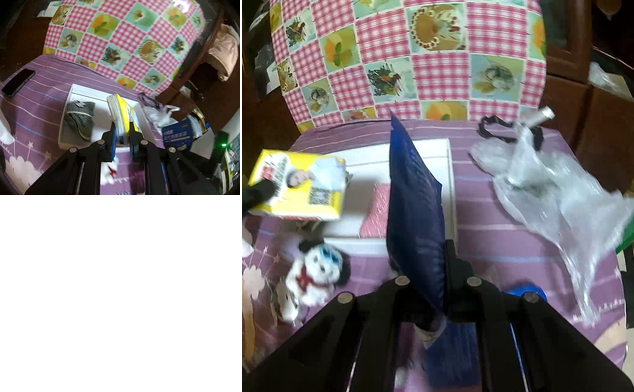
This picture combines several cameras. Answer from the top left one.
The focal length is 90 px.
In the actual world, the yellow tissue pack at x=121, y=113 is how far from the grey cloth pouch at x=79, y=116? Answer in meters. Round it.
Roughly 0.12 m in a straight line.
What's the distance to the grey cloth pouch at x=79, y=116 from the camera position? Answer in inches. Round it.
Looks like 7 in.
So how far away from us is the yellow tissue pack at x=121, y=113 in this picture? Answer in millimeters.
About 110 mm from the camera.
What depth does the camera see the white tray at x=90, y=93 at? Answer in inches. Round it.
Around 12 in.
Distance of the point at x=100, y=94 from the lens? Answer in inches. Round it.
The depth is 12 in.
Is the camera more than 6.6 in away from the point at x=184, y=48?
yep
